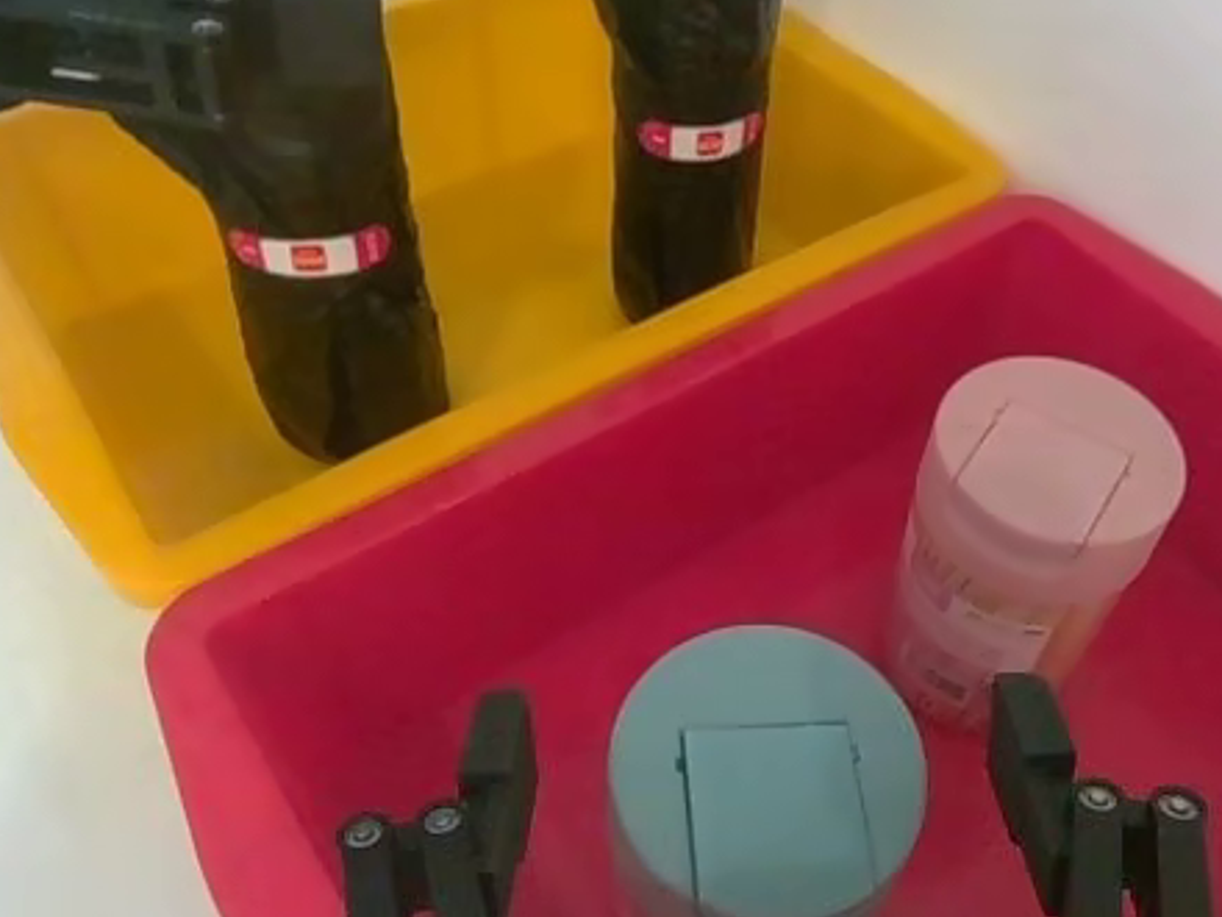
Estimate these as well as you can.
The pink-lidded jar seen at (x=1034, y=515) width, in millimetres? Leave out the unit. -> 44
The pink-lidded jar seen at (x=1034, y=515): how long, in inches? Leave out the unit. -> 3.4
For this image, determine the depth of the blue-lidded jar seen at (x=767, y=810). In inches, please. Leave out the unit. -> 6.3
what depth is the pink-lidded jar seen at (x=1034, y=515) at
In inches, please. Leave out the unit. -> 7.9
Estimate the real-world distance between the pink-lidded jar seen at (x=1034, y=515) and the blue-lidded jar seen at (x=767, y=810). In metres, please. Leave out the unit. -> 0.077
